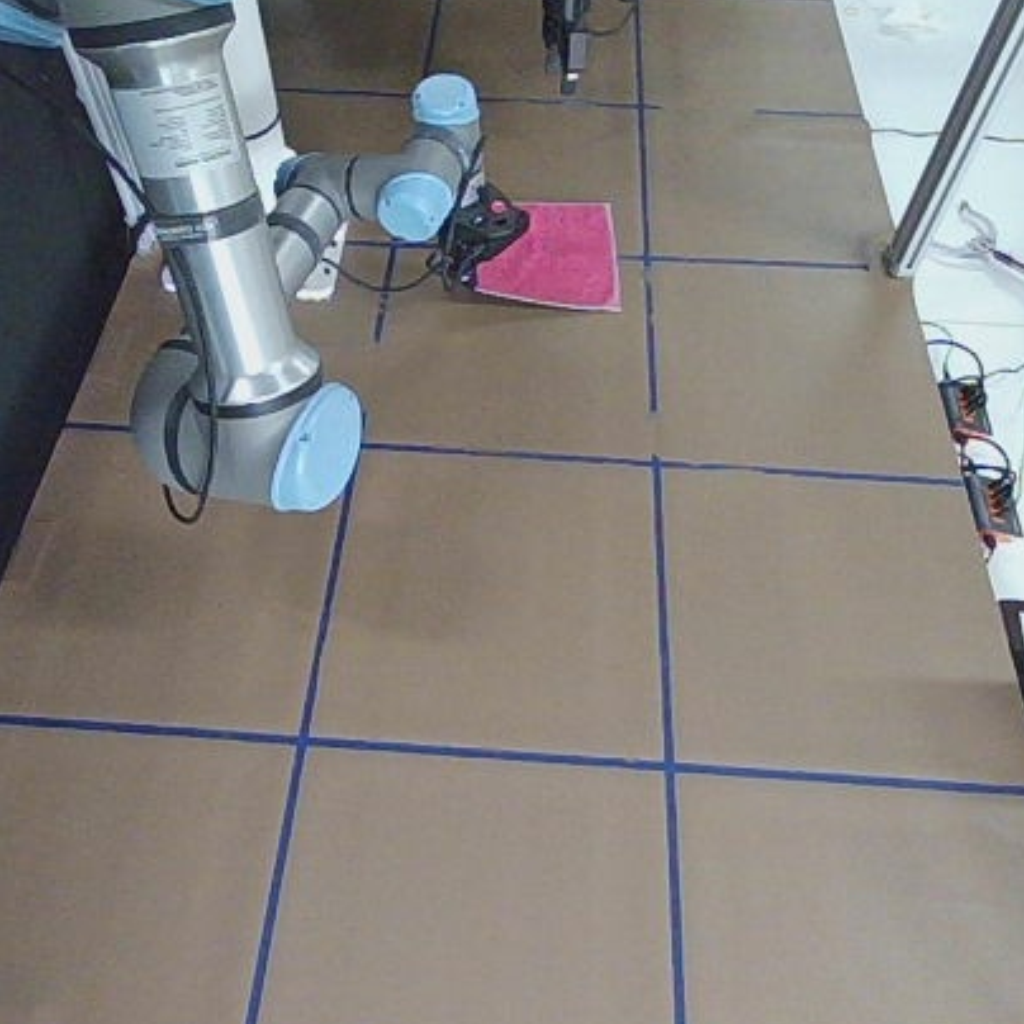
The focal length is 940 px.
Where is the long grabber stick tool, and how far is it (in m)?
(989, 242), 1.626 m
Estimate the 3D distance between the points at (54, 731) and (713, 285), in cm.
108.6
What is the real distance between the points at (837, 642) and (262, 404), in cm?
71.8
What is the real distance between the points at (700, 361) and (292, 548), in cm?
63.1
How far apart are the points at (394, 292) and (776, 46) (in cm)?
97.7
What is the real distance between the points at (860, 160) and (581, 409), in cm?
75.6
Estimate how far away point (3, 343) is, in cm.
127.0
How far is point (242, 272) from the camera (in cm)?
73.7
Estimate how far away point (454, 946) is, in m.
0.906
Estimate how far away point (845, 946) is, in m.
0.905
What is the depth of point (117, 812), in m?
0.979
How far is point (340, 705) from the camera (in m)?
1.040
